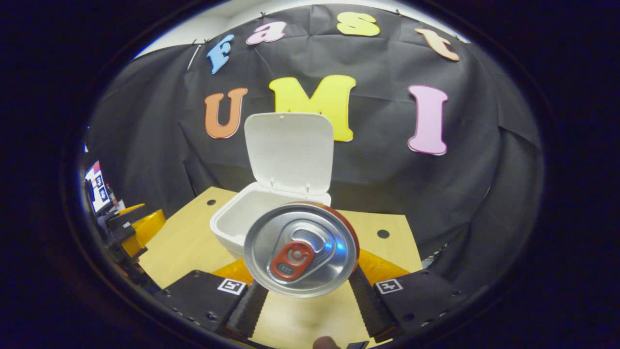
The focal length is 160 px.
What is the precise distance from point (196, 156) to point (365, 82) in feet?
3.36

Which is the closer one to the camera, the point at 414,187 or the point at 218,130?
the point at 414,187

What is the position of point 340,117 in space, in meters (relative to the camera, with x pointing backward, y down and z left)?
(-0.518, -0.257, -0.108)

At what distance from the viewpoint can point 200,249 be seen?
0.41 m

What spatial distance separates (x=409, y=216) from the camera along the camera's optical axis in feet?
2.04

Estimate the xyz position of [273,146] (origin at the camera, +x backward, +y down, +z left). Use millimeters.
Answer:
(-306, -77, 77)

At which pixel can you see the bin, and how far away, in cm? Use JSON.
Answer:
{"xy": [241, 218], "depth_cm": 32.0}

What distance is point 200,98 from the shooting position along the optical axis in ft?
2.00

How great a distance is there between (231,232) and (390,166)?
0.57 metres

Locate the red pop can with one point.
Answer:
[301, 254]

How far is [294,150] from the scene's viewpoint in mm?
302

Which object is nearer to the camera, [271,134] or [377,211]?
[271,134]

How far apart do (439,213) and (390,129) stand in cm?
50.8

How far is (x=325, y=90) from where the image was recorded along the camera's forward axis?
48.8 cm

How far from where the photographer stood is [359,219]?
64.9 cm

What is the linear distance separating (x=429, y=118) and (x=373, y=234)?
55.1 centimetres

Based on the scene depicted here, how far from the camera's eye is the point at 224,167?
75.4 centimetres

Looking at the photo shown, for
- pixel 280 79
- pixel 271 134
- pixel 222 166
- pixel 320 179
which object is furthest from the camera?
pixel 222 166

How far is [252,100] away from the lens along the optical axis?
577 millimetres
